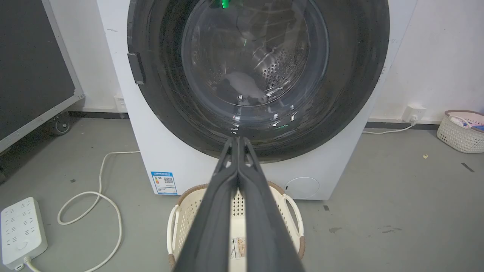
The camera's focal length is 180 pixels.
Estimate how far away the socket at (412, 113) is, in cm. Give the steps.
True size: about 10.9 cm
Edge pixels: (404, 112), (423, 115)
Apparent size = sqrt((423 - 404)^2 + (115 - 112)^2) = 19 px
Distance = focal length * true size / apparent size = 180 * 10.9 / 19 = 103.3 cm
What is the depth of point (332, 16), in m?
0.319
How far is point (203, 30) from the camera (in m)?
0.378
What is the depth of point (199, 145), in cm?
46.4
